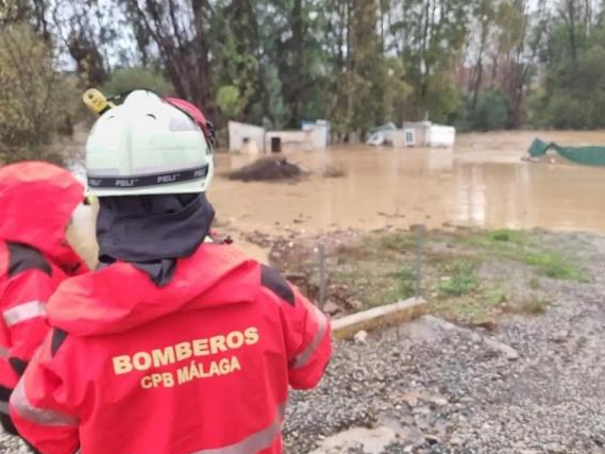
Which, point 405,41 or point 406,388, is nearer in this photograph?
point 406,388

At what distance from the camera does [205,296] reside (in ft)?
4.52

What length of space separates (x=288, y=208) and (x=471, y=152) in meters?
18.1

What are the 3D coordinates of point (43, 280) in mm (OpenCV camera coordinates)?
(-871, 179, 2150)

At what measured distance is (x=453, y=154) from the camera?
1145 inches

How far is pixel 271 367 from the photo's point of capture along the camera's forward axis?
1534 mm

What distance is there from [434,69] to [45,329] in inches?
1419

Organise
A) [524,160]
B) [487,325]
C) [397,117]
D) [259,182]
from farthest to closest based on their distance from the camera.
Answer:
[397,117]
[524,160]
[259,182]
[487,325]

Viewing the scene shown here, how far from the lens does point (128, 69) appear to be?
33.0 m

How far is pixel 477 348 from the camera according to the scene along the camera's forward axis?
15.4 feet

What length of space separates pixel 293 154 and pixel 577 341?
81.1 ft

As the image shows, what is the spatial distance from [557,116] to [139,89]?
44.7 m

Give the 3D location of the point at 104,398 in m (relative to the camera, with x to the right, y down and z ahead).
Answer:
(-0.43, 0.37, 1.38)

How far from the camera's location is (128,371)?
137 centimetres

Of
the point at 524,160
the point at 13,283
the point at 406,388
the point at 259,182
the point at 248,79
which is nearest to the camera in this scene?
the point at 13,283

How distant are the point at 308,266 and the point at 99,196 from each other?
681 cm

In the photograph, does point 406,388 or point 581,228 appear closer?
point 406,388

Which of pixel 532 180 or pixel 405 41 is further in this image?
pixel 405 41

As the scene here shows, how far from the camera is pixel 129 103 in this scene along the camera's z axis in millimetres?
1431

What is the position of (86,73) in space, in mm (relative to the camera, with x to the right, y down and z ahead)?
(-3883, -2759, 11498)

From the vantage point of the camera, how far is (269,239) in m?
10.8

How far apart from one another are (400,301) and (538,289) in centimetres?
173

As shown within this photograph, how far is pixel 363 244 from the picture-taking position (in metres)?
9.62
